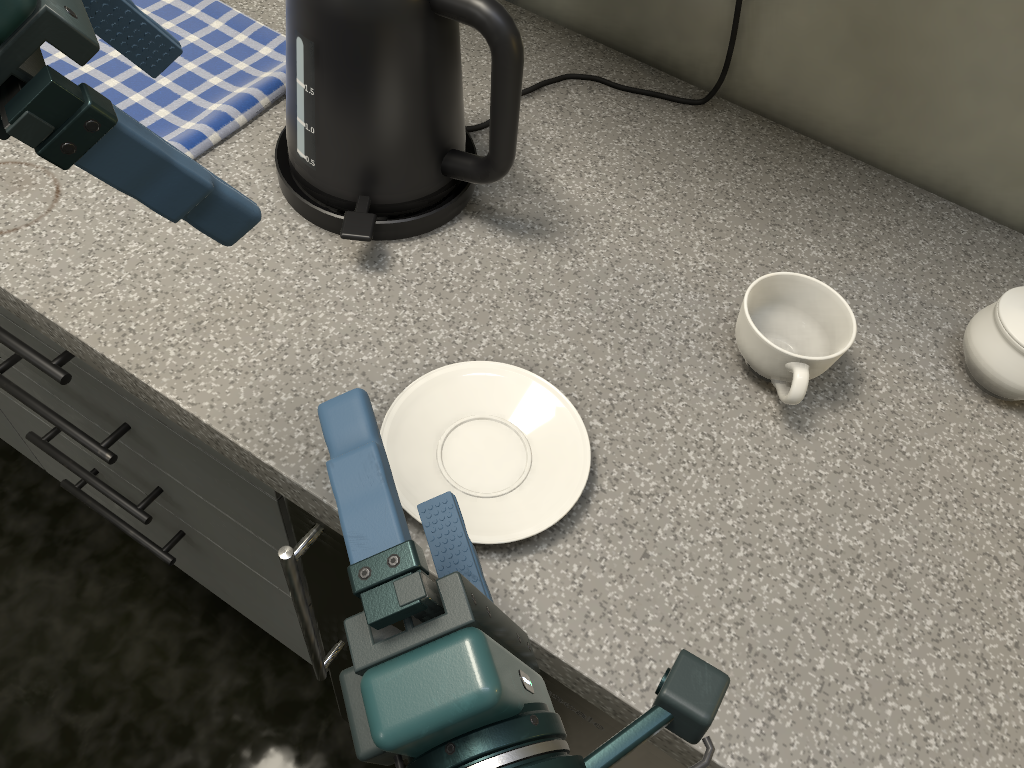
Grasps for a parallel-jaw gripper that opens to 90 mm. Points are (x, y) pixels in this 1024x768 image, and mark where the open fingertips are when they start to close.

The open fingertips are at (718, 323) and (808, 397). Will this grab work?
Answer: Yes

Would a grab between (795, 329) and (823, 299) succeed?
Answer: Yes

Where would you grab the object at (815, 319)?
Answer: [[721, 321], [808, 398]]

